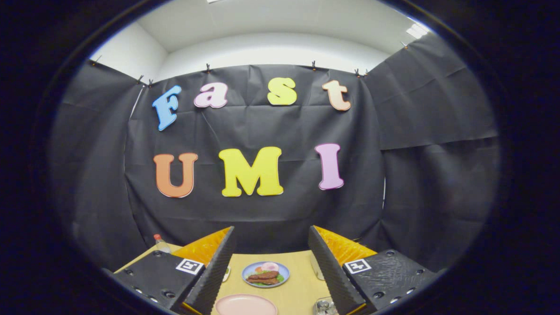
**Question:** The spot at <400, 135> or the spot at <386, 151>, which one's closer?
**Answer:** the spot at <400, 135>

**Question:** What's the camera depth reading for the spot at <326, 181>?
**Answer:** 82.9 centimetres

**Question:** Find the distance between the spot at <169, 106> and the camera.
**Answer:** 76.1 centimetres

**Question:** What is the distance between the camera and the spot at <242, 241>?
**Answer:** 72.8 centimetres

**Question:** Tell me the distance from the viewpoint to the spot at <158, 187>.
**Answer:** 68.5 centimetres

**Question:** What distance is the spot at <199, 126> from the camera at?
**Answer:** 78.2 centimetres

